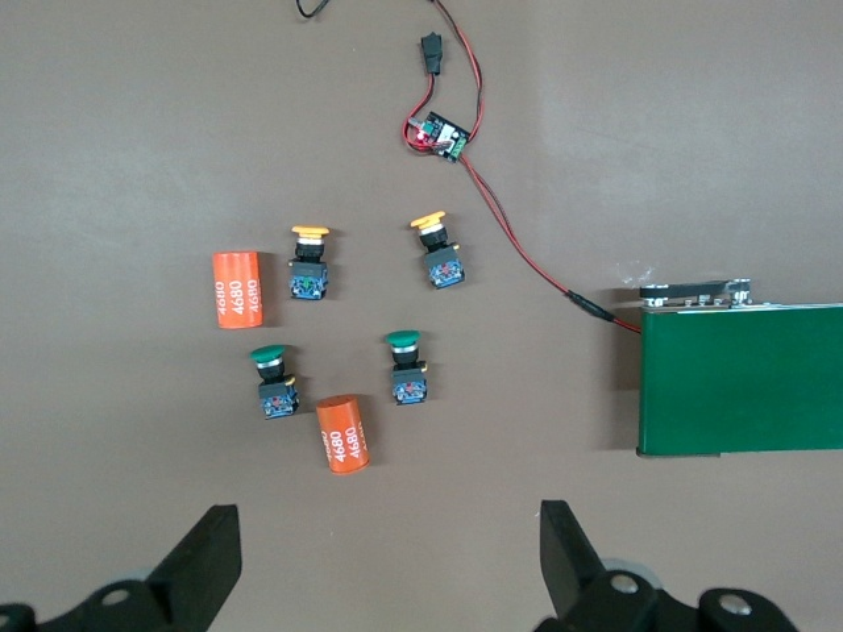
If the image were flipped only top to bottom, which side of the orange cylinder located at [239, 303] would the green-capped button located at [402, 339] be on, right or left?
Right
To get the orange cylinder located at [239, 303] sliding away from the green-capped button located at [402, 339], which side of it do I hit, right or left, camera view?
Right
